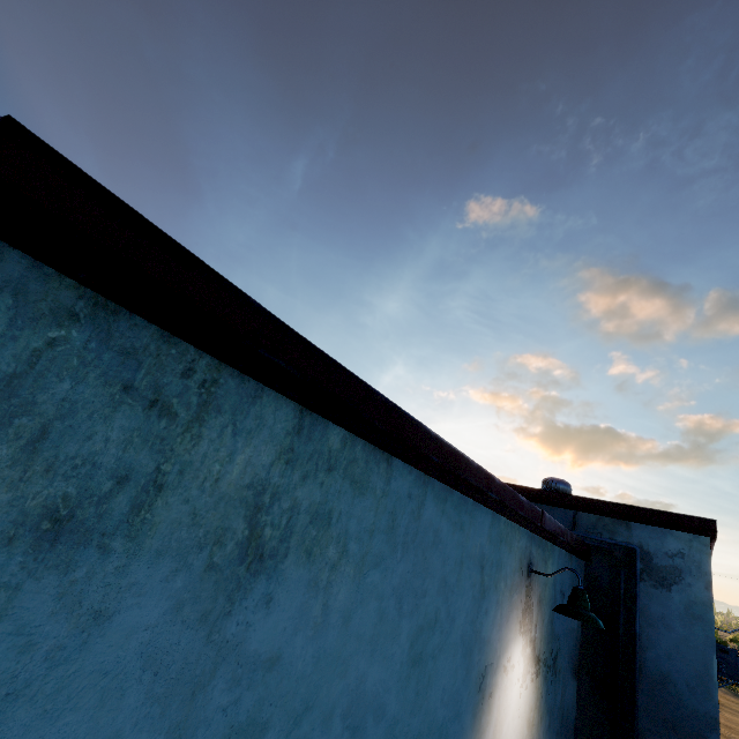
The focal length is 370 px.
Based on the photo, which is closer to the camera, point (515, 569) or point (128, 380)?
point (128, 380)

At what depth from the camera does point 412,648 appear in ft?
7.89

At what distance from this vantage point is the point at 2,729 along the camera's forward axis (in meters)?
0.98

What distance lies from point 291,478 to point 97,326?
0.98 metres

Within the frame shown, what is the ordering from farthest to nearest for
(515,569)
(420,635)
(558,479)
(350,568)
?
(558,479), (515,569), (420,635), (350,568)

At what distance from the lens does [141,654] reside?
1229mm

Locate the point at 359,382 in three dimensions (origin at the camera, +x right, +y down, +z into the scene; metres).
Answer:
(-0.05, 0.07, 1.96)

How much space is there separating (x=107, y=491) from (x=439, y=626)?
2.48 metres

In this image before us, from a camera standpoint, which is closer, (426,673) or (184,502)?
(184,502)

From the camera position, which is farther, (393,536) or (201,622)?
(393,536)

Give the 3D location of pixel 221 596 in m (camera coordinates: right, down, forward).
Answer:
(-0.58, 0.89, 1.44)

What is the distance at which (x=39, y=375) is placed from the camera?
1.05 meters

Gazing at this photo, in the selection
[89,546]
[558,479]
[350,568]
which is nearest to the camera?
[89,546]

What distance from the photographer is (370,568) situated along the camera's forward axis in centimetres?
211

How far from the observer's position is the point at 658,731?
16.4 ft

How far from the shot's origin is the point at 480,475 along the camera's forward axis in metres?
3.06

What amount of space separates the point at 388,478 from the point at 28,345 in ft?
5.86

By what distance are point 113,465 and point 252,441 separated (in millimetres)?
498

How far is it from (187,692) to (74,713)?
0.36 meters

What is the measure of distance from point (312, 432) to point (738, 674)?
1074 centimetres

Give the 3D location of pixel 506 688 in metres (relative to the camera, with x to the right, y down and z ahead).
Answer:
(1.32, 3.08, 3.56)

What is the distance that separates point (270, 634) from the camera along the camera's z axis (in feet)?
5.26

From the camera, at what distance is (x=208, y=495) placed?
1.41 m
